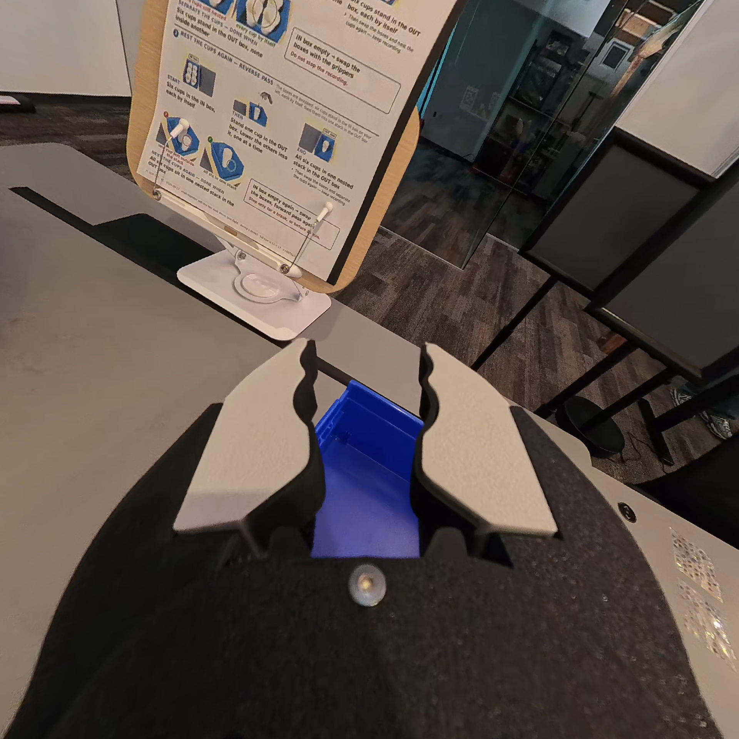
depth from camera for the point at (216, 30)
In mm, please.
~332 mm
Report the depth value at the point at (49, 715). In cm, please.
~3.9 cm
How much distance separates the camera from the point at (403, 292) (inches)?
~84.5 in
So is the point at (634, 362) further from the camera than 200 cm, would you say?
yes
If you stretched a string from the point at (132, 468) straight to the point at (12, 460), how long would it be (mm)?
~96 mm
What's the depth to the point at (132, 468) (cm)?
~31.7 cm
